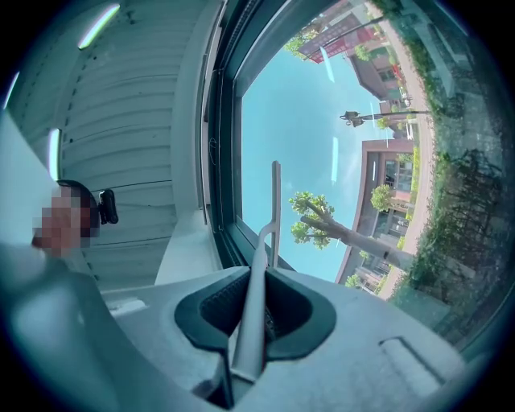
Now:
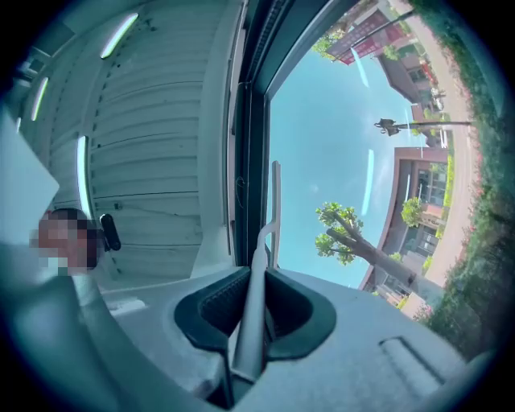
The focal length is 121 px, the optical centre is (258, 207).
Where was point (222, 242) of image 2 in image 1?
[198, 220]
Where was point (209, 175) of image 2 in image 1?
[183, 162]
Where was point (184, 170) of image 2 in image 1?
[157, 159]
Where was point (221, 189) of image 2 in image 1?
[195, 174]
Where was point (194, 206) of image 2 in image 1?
[168, 196]
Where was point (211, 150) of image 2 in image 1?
[184, 138]
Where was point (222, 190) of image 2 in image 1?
[196, 174]
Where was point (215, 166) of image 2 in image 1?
[188, 153]
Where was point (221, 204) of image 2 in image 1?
[195, 189]
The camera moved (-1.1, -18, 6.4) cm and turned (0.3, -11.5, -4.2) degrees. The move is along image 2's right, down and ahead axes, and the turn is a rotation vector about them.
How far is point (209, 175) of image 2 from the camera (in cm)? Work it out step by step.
Same point in image 1: (183, 162)
Lens distortion: too large to triangulate
Depth ≈ 111.9 cm
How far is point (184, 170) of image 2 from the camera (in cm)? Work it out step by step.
Same point in image 1: (157, 159)
Lens distortion: too large to triangulate
Depth ≈ 123.0 cm
